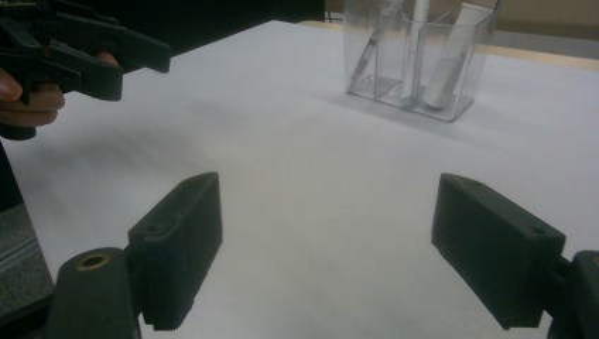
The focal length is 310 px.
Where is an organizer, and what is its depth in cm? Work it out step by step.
Location: (414, 40)
Edge pixels: (345, 60), (483, 60)
Span in pixels = 483 − 345 = 138 px
Physical span ≈ 13.0 cm
Distance = focal length × physical span ÷ span in pixels = 310 × 13.0 ÷ 138 = 29.2 cm
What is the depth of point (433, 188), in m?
0.226
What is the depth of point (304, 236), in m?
0.204
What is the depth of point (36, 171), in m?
0.298
